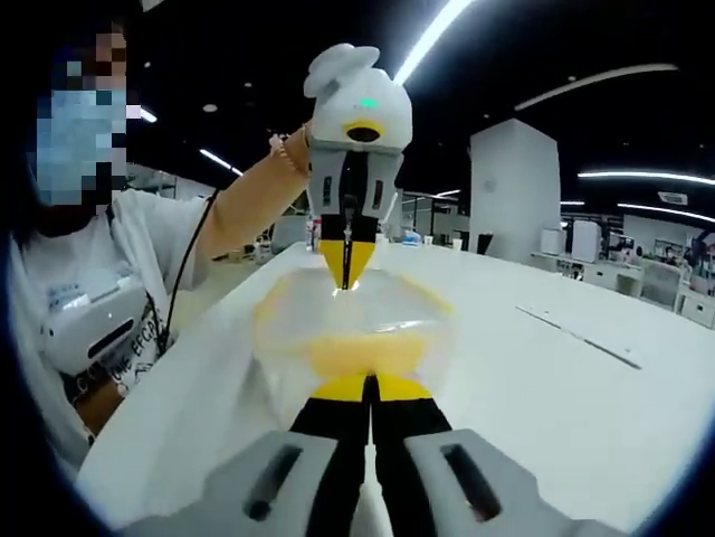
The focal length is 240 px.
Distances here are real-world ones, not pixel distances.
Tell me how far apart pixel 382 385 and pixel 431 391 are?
0.113 m

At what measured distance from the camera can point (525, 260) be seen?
2.492 meters

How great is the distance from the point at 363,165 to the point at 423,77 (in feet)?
9.273

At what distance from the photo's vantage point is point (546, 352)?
0.736ft

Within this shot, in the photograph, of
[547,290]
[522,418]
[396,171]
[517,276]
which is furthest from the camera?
[517,276]

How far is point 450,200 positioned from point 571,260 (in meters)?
3.314

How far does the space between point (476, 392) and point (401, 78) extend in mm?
2741

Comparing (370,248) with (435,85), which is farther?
(435,85)

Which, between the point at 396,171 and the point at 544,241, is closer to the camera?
the point at 396,171

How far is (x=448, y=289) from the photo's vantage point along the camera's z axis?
1.762 ft

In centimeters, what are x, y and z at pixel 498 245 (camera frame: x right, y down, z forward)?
(167.1, -34.8, 274.5)

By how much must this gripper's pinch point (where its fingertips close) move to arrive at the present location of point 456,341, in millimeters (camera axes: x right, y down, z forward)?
(97, 33, 149)

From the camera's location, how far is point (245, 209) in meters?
0.285

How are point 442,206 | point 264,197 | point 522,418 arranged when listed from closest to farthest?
point 522,418 → point 264,197 → point 442,206

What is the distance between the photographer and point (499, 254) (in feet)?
8.931

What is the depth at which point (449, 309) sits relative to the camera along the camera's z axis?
397 mm

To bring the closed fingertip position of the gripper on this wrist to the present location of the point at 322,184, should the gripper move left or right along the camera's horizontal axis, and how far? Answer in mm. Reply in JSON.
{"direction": "left", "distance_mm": 53}

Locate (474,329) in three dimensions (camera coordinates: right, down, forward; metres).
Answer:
(0.149, 0.083, 0.311)

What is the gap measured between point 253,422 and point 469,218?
3.782 meters

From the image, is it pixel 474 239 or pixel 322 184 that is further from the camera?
pixel 474 239

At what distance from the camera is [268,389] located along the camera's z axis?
0.553 feet

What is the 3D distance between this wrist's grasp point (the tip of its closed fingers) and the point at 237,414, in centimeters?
12.2

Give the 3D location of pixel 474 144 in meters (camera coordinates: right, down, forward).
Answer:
(1.659, -2.039, 3.119)

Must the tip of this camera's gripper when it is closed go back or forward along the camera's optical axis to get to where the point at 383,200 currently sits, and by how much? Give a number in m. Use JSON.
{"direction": "forward", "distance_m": 0.075}

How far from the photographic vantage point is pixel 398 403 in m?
0.079

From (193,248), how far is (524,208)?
316.2cm

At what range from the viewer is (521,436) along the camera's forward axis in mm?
112
